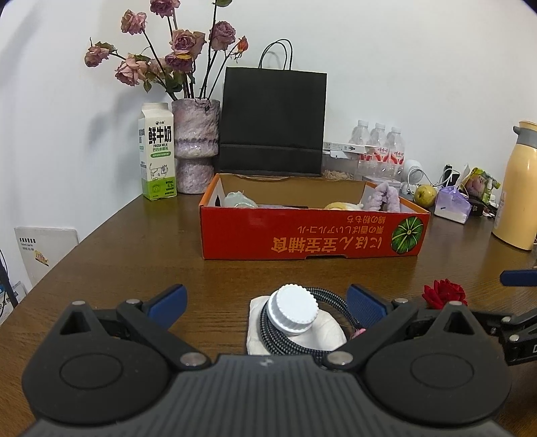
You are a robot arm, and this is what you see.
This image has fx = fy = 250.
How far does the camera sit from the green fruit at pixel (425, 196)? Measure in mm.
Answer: 606 millimeters
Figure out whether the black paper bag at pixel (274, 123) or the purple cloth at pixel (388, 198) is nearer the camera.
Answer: the purple cloth
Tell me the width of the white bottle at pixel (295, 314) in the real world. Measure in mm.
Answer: 39 millimeters
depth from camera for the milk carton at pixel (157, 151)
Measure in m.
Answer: 0.527 meters
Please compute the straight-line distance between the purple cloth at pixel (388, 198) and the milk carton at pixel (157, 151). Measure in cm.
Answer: 49.4 centimeters
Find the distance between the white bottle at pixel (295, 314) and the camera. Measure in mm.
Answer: 177 millimeters
